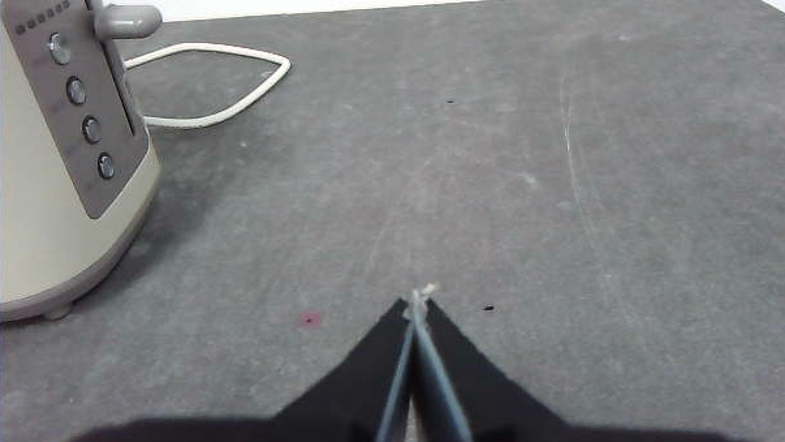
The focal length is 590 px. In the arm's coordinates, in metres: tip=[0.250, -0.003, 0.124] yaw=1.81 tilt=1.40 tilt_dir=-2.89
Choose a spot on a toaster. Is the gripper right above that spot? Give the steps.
Toaster: at (80, 164)
Where the gripper would land: below the picture
Gap right in the picture: about -0.167 m
Gap up in the picture: about 0.150 m
Picture right, in the arm's axes = (cos(yaw), sin(yaw)) = (cos(1.81), sin(1.81)) = (-0.237, 0.972)
Picture up, in the arm's axes = (-sin(yaw), cos(yaw)) = (-0.972, -0.237)
Move = gap right * picture right + gap up * picture up = -0.167 * (-0.237, 0.972) + 0.150 * (-0.972, -0.237) = (-0.106, -0.198) m
Goal = tip + move = (0.250, -0.003) + (-0.106, -0.198) = (0.144, -0.201) m
Length of the move = sqrt((-0.106)^2 + (-0.198)^2) = 0.225 m
Lined up (within 0.02 m)? 0.225 >= 0.02, so no
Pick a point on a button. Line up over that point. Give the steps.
Button: at (59, 47)
Where the gripper would land: below the picture
Gap right in the picture: about -0.167 m
Gap up in the picture: about 0.165 m
Picture right, in the arm's axes = (cos(yaw), sin(yaw)) = (cos(1.81), sin(1.81)) = (-0.237, 0.972)
Picture up, in the arm's axes = (-sin(yaw), cos(yaw)) = (-0.972, -0.237)
Move = gap right * picture right + gap up * picture up = -0.167 * (-0.237, 0.972) + 0.165 * (-0.972, -0.237) = (-0.121, -0.201) m
Goal = tip + move = (0.250, -0.003) + (-0.121, -0.201) = (0.129, -0.204) m
Length of the move = sqrt((-0.121)^2 + (-0.201)^2) = 0.235 m
Lined up before moving (within 0.02 m)? 0.235 >= 0.02, so no
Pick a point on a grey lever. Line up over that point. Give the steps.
Grey lever: at (117, 21)
Where the gripper would land: below the picture
Gap right in the picture: about -0.152 m
Gap up in the picture: about 0.196 m
Picture right, in the arm's axes = (cos(yaw), sin(yaw)) = (cos(1.81), sin(1.81)) = (-0.237, 0.972)
Picture up, in the arm's axes = (-sin(yaw), cos(yaw)) = (-0.972, -0.237)
Move = gap right * picture right + gap up * picture up = -0.152 * (-0.237, 0.972) + 0.196 * (-0.972, -0.237) = (-0.154, -0.194) m
Goal = tip + move = (0.250, -0.003) + (-0.154, -0.194) = (0.096, -0.197) m
Length of the move = sqrt((-0.154)^2 + (-0.194)^2) = 0.248 m
Lined up before moving (within 0.02 m)? 0.248 >= 0.02, so no
